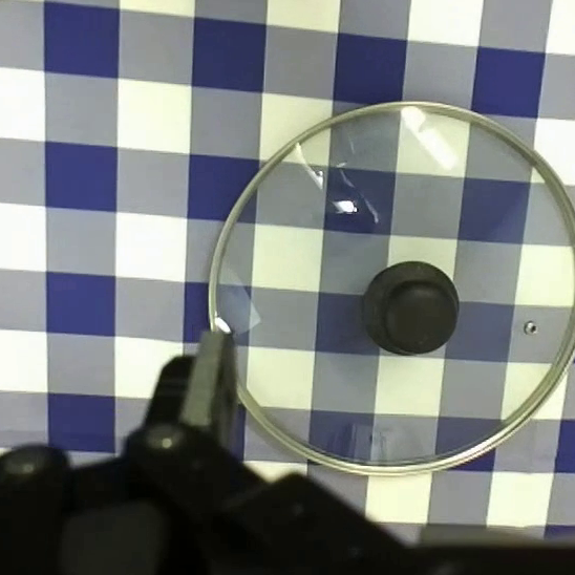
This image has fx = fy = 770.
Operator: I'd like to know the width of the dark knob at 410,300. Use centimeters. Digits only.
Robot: 6.0
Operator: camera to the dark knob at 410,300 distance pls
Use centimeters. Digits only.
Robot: 44.8
